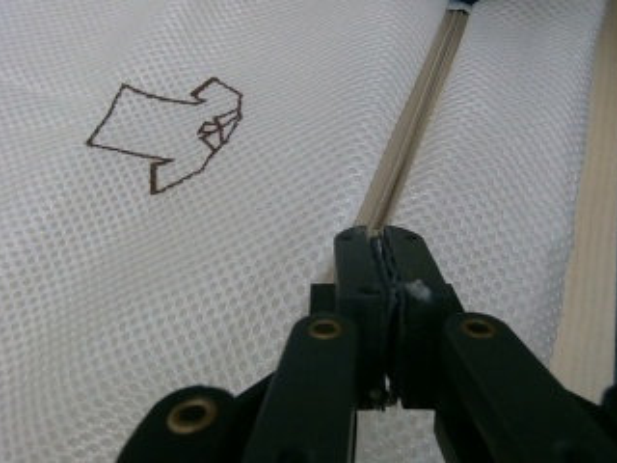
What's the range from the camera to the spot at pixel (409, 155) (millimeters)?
173 mm
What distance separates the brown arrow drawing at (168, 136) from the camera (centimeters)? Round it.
19 cm
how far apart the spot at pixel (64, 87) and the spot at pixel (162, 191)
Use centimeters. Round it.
7 cm
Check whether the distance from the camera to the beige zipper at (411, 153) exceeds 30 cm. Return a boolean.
false
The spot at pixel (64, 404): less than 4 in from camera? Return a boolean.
false
